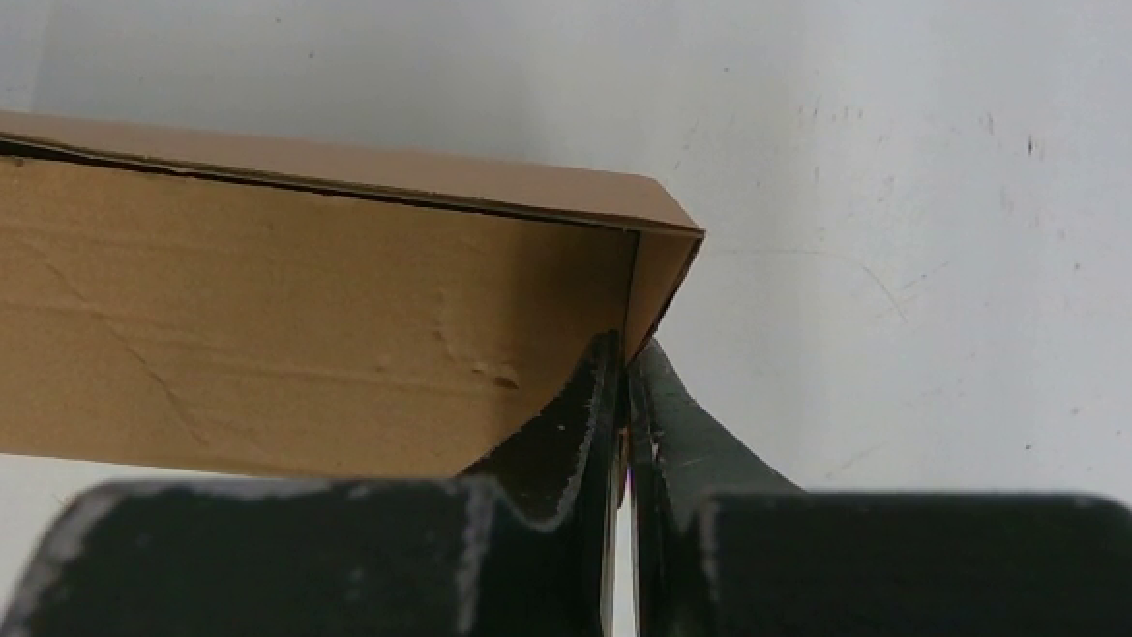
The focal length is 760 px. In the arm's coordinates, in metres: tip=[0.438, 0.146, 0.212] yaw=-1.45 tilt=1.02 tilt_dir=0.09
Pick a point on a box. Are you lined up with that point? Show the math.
Box: pixel (293, 320)
Spot straight below the gripper: (611, 359)
Gap right in the image: about -0.072 m
Gap up in the image: about 0.008 m
Image right, in the arm's axes = (cos(yaw), sin(yaw)) = (cos(-1.45), sin(-1.45)) = (0.121, -0.993)
Image up, in the arm's axes = (-sin(yaw), cos(yaw)) = (0.993, 0.121)
Move = gap right * image right + gap up * image up = -0.072 * (0.121, -0.993) + 0.008 * (0.993, 0.121) = (-0.001, 0.072) m
Goal = tip + move = (0.438, 0.146) + (-0.001, 0.072) = (0.437, 0.218) m
Length of the move = sqrt((-0.001)^2 + 0.072^2) = 0.072 m
Lined up (within 0.02 m)? 0.072 >= 0.02, so no
